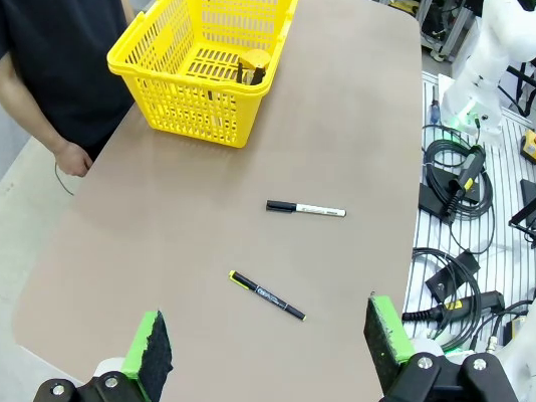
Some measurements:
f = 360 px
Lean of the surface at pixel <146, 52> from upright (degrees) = 7
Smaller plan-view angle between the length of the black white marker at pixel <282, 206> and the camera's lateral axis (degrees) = 4
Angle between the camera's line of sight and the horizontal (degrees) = 61
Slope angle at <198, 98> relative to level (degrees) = 82
